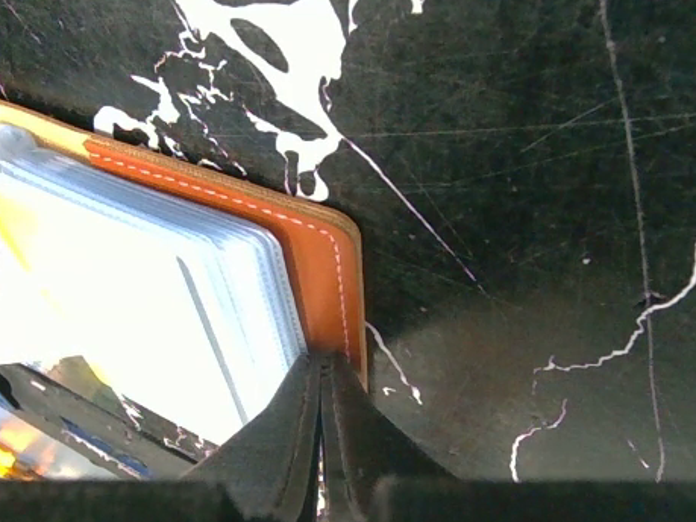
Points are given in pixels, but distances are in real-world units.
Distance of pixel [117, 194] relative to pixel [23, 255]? I get 4.5 cm.
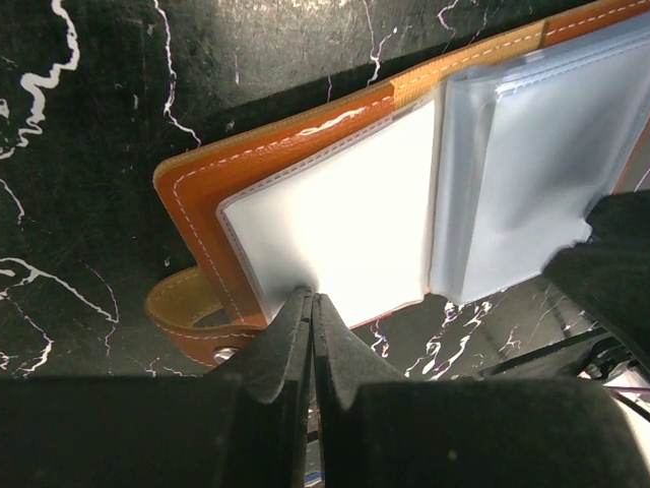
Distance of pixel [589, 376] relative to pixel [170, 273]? I get 41.4 cm.
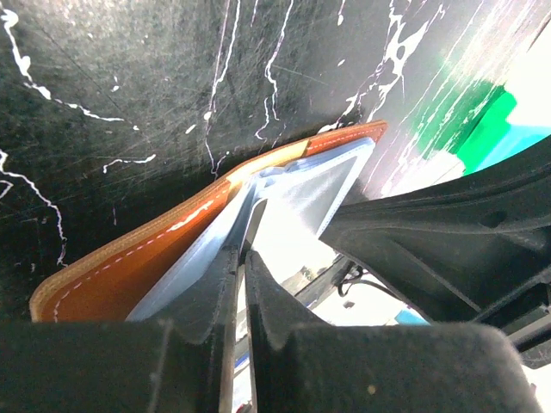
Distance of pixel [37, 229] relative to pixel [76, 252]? I get 1.5 cm.
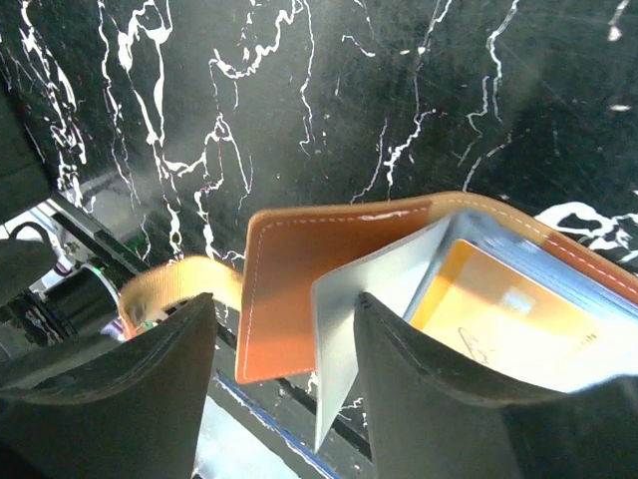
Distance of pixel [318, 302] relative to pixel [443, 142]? I get 6.7 cm.
